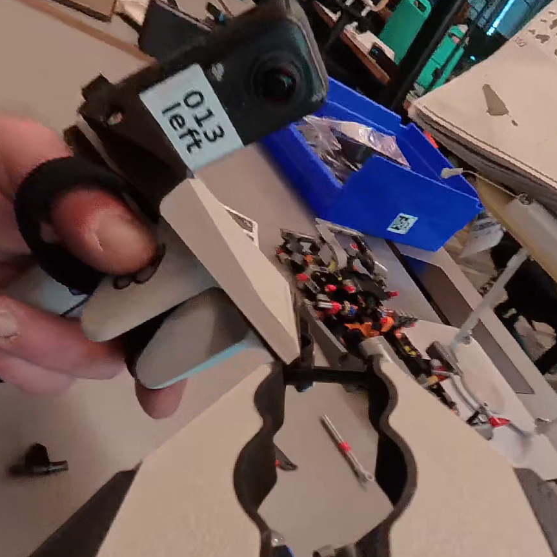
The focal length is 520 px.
nearest to cam (the surface at (319,271)|the surface at (537,328))	surface at (319,271)
Euclidean distance the surface at (293,8) to the surface at (537,328) (cm)	300.5
sensor-to-surface at (339,208) distance (cm)	67.3
